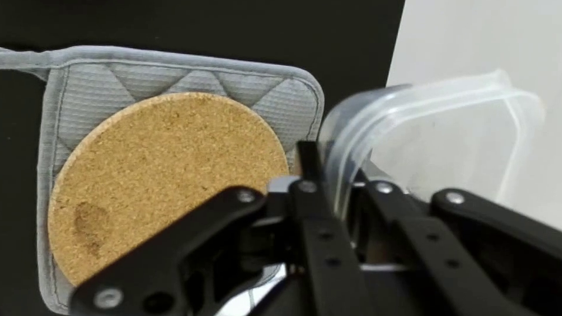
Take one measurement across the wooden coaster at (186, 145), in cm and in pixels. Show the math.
True size ~ 16.1 cm
Edge pixels: (48, 223), (260, 117)
Apparent size = sqrt((260 - 48)**2 + (223 - 117)**2) = 237 px
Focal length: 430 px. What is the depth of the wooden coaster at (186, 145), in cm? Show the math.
Depth = focal length * true size / apparent size = 430 * 16.1 / 237 = 29.2 cm
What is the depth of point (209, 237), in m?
0.103
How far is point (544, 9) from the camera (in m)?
0.425
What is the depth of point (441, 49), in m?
0.395
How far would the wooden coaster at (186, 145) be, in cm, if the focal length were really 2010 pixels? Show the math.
Depth = focal length * true size / apparent size = 2010 * 16.1 / 237 = 136.5 cm
